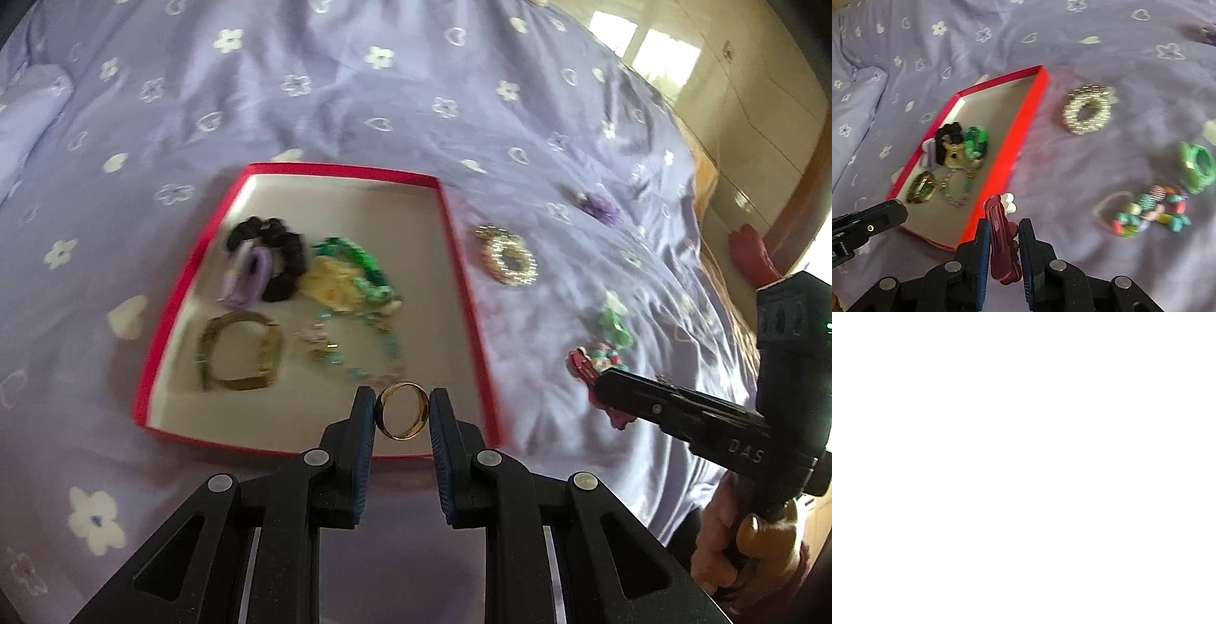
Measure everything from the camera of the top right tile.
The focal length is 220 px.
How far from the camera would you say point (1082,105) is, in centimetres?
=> 25.6 centimetres
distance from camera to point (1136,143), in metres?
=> 0.193 metres
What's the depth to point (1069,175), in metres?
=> 0.205 metres
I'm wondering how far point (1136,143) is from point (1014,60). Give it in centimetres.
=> 31.0 centimetres
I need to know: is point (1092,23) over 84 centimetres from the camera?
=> No
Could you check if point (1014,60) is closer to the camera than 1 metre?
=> Yes
